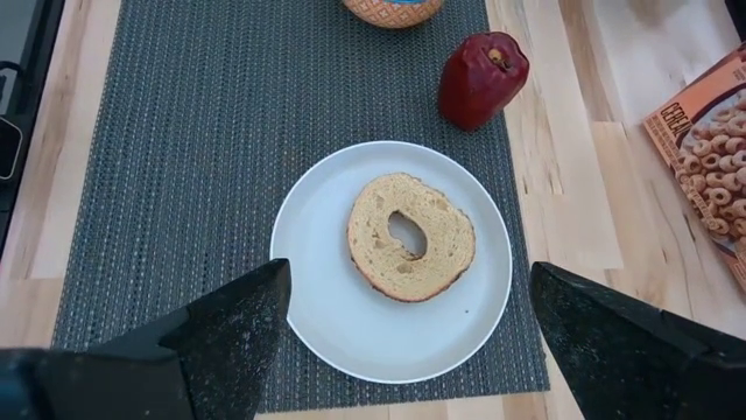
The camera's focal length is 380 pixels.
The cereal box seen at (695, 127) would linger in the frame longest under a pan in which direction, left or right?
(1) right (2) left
(1)
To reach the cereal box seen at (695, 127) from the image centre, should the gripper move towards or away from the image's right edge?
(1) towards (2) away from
(1)
